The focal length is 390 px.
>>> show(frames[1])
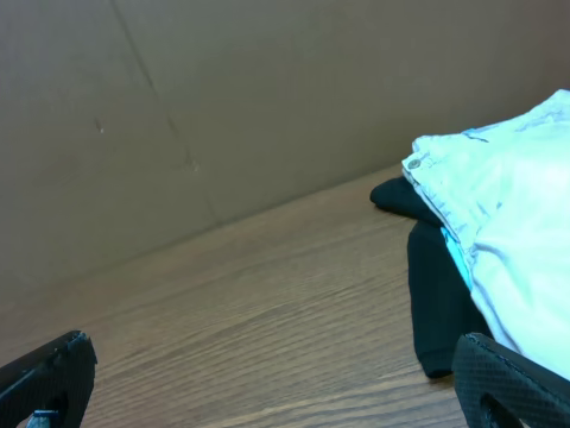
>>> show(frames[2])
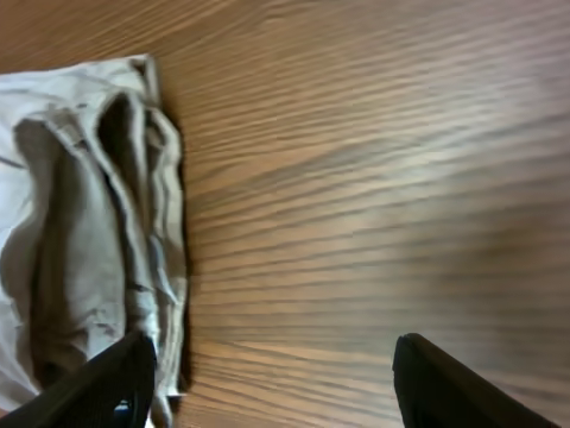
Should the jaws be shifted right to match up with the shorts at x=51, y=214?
no

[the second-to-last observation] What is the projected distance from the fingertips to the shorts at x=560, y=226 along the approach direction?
It's 20.5 centimeters.

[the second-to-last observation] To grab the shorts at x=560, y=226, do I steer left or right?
Pretty sure it's right.

